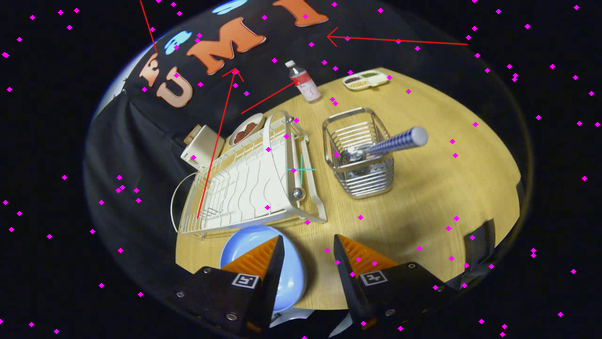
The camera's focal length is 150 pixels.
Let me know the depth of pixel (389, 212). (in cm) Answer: approx. 17.1 cm
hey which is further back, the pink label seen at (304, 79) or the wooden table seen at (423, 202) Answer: the pink label
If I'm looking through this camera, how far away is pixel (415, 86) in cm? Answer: approx. 26.6 cm
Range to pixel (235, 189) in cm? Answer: approx. 38.3 cm
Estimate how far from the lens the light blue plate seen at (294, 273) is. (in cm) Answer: approx. 16.8 cm
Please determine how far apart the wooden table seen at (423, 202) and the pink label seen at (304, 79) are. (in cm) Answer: approx. 45.9 cm
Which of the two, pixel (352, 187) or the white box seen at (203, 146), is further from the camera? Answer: the white box seen at (203, 146)
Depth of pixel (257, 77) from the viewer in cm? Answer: approx. 54.0 cm
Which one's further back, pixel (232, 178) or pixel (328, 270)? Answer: pixel (232, 178)
